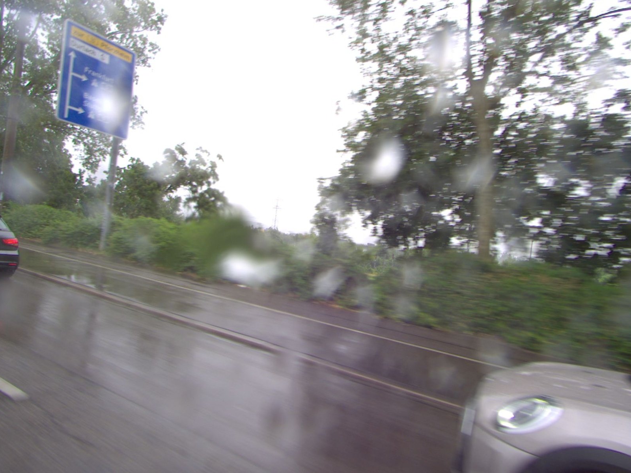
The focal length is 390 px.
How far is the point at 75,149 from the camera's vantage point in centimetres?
2694

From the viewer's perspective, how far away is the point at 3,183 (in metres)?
21.7

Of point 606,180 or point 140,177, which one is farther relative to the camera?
point 140,177

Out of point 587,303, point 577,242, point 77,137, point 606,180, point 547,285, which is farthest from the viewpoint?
point 77,137

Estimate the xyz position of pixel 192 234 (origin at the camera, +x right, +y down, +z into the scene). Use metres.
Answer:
(-4.28, -0.07, 13.39)

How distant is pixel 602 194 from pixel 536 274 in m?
2.81

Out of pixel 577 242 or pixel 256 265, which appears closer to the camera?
pixel 577 242

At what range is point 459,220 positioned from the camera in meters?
14.5

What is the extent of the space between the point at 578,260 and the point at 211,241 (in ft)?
34.6

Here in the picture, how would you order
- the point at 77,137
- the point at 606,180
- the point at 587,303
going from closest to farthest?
the point at 587,303 < the point at 606,180 < the point at 77,137

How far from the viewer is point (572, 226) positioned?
10.7 m

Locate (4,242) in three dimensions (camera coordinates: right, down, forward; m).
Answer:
(-6.04, 0.11, 7.44)

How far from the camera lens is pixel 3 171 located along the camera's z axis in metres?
19.9

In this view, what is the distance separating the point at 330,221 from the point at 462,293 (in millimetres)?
9469

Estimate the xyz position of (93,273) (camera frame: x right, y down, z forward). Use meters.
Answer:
(-9.11, 1.45, 15.73)

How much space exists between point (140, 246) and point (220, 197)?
464 inches

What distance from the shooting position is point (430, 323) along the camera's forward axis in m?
8.54

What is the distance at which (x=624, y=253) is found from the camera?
10.0 m

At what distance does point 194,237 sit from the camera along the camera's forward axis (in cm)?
1310

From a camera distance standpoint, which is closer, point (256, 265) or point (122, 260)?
point (256, 265)

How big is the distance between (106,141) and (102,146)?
1.57 m

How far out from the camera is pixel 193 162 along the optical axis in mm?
24601

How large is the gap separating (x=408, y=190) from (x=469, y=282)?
133 inches
